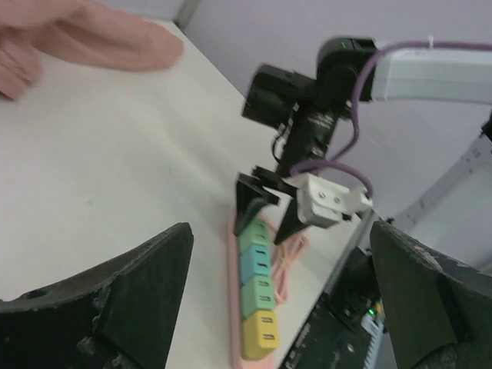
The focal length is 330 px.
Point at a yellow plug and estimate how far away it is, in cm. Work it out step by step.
Pixel: (260, 341)
Edges: (242, 335), (278, 334)
Size in pixels = sqrt((278 - 242)^2 + (335 - 334)^2) = 36 px
Real size ≈ 3.8 cm
Depth = focal length * real size / size in pixels = 330 * 3.8 / 36 = 34.8 cm
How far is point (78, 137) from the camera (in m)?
0.443
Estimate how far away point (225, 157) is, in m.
0.617
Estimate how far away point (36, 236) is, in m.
0.335
